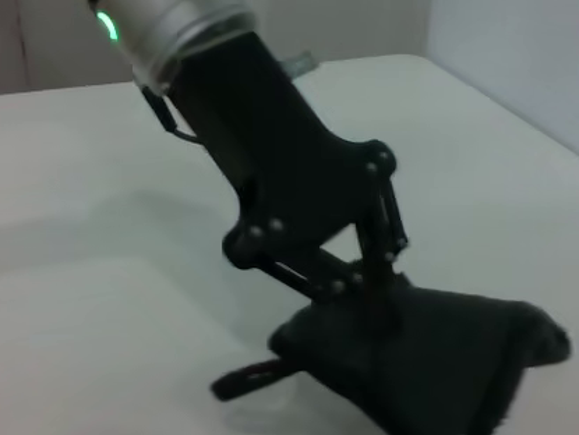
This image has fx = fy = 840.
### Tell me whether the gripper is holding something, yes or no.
Yes, the gripper is holding something.

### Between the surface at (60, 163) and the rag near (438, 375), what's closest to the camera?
the rag near (438, 375)

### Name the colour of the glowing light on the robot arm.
The glowing light is green.

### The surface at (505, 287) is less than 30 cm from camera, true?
nope

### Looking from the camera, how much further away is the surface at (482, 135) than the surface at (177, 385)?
approx. 27.5 cm

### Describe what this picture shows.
A robot arm with a black two-fingered gripper and a silvery wrist is holding a dark piece of fabric over a plain white surface.

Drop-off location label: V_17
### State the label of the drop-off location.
The drop-off location label is V_17.

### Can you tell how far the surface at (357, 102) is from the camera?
approx. 74.7 cm

